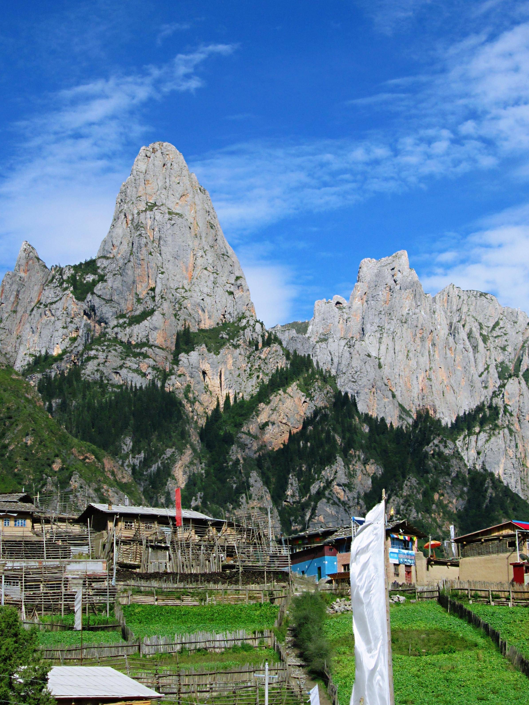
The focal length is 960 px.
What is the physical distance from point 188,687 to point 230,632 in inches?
406

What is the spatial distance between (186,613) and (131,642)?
1025 centimetres

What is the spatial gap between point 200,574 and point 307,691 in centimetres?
2344

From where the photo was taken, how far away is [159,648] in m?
54.3

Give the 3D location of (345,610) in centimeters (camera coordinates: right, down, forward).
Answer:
(563, 1803, 6680)

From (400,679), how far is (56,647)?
18310 mm

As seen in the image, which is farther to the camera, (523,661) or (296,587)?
(296,587)

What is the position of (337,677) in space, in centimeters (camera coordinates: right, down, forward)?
(382, 1701, 5010)

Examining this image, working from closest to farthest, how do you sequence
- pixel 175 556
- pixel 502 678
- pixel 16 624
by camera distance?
pixel 16 624 < pixel 502 678 < pixel 175 556

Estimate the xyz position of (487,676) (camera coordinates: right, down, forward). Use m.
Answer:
(11.83, 17.18, 50.69)

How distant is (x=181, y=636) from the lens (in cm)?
5549

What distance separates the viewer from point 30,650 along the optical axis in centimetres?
3669

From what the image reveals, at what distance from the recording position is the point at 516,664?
52643 mm

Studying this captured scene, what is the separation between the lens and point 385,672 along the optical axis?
1741 centimetres

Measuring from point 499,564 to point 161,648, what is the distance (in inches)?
1352

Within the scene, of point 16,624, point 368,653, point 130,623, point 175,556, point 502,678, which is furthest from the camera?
point 175,556

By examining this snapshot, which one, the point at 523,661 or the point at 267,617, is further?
the point at 267,617

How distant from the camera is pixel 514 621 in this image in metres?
61.0

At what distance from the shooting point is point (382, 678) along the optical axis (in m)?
17.4

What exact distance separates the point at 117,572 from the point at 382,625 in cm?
5648

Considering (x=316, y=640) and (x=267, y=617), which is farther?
(x=267, y=617)

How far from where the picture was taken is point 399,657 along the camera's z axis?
54.6m

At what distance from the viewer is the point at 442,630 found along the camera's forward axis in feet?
196
